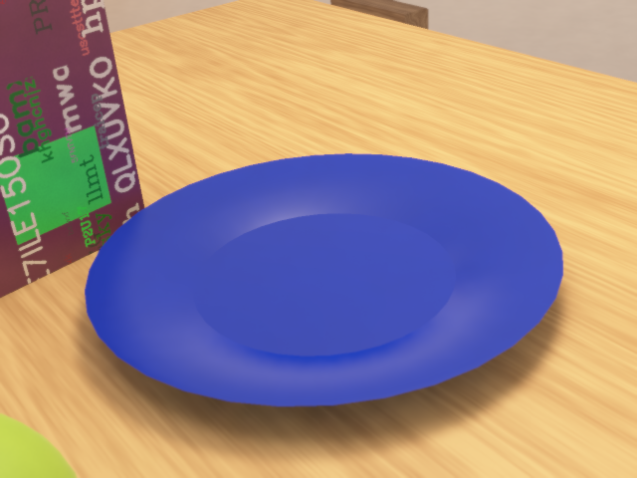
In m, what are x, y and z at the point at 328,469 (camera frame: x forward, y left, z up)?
(0.267, -0.003, -0.072)

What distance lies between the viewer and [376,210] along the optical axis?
0.403 meters

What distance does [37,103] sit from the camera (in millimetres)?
355

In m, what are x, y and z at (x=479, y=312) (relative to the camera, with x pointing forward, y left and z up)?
(0.316, -0.060, -0.027)

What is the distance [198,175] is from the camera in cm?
46.6

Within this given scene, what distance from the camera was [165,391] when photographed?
0.307 meters

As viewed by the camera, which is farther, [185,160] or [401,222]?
[185,160]

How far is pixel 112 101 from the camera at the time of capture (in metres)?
0.382

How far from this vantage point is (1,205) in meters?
0.357

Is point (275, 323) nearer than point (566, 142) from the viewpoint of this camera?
Yes

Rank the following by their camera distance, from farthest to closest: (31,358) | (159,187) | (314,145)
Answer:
(314,145), (159,187), (31,358)

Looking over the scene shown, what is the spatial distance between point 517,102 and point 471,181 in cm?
14.6

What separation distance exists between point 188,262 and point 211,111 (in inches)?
7.93

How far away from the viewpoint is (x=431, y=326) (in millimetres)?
319

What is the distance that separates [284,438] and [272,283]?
0.090m

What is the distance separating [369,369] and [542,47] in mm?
2910

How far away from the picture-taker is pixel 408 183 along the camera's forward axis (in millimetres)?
410
